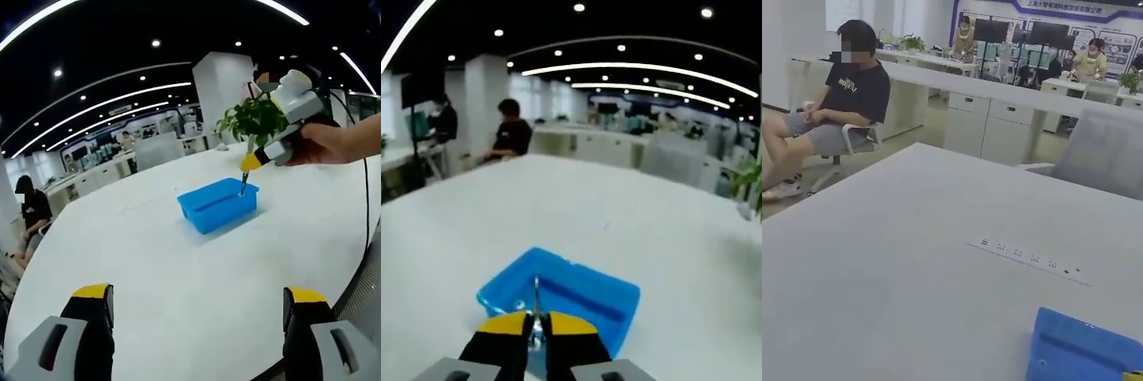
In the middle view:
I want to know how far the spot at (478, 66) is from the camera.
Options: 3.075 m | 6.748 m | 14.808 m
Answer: 3.075 m
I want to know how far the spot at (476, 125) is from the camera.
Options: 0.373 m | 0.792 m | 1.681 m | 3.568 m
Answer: 3.568 m
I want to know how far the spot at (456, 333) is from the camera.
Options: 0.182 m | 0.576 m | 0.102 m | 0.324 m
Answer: 0.182 m
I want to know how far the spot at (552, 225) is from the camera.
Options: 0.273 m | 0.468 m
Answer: 0.468 m
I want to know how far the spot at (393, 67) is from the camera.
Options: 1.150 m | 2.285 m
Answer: 2.285 m
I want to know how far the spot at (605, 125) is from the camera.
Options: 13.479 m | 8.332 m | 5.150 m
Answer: 5.150 m
